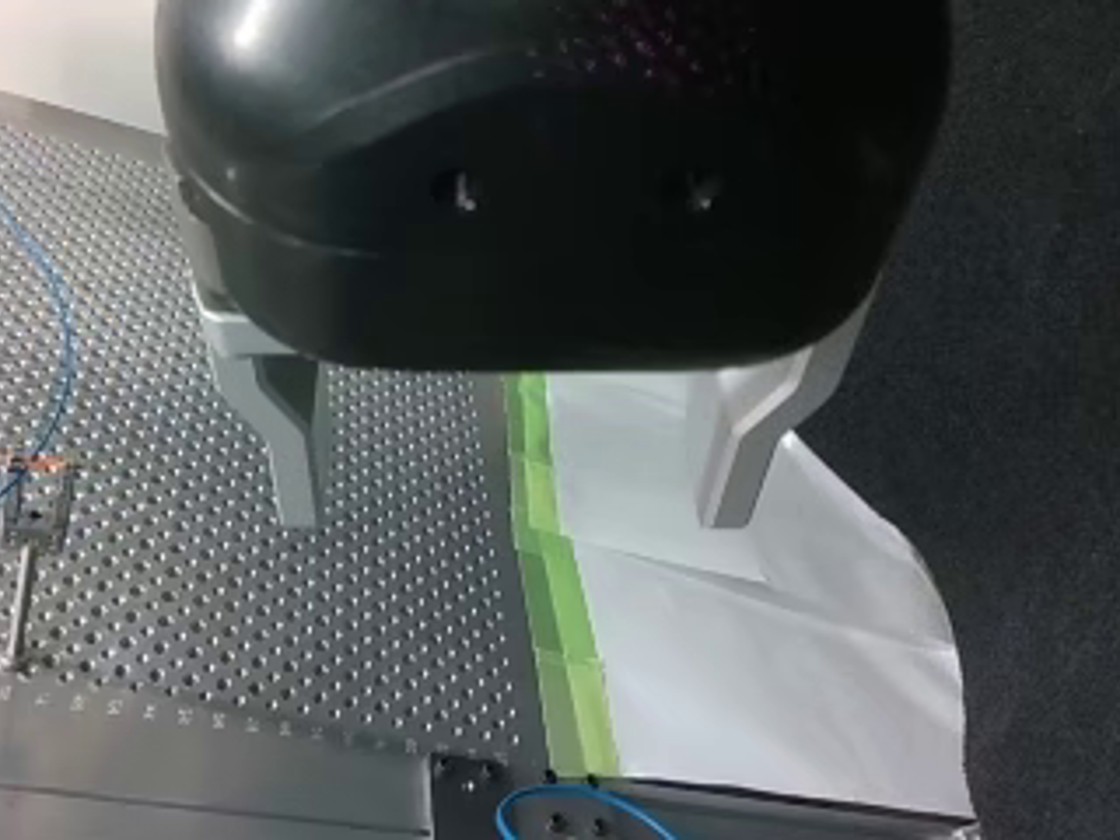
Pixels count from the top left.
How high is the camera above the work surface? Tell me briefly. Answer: The camera is 0.550m above the work surface.
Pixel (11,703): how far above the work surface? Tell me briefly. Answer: Measured up from the work surface, pixel (11,703) is at 0.000m.
